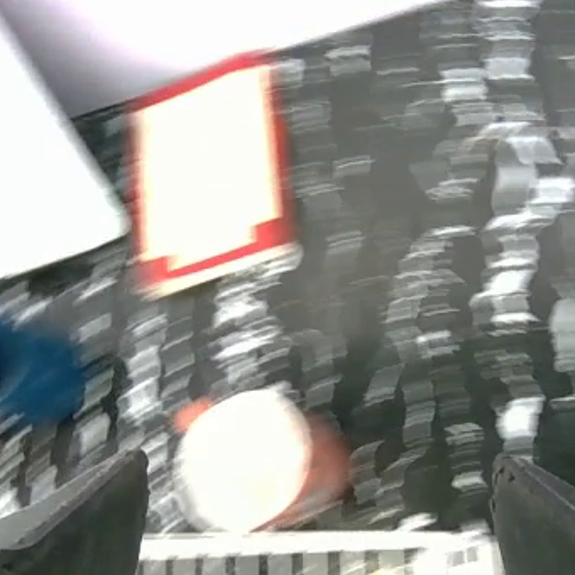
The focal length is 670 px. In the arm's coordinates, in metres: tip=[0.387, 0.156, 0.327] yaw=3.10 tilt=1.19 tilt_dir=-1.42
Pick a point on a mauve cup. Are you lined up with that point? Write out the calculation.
Mauve cup: pixel (257, 465)
Where the gripper would land if lowered vertically: (536, 535)
Error right in the image: about -0.154 m
Error up in the image: about 0.044 m
Image right, in the arm's axes = (cos(yaw), sin(yaw)) = (cos(3.10), sin(3.10)) = (-0.999, 0.042)
Image up, in the arm's axes = (-sin(yaw), cos(yaw)) = (-0.042, -0.999)
Move = error right * image right + error up * image up = -0.154 * (-0.999, 0.042) + 0.044 * (-0.042, -0.999) = (0.152, -0.050) m
Goal = tip + move = (0.387, 0.156) + (0.152, -0.050) = (0.539, 0.106) m
Length of the move = sqrt(0.152^2 + (-0.050)^2) = 0.160 m
Lined up (within 0.02 m)? 0.160 >= 0.02, so no
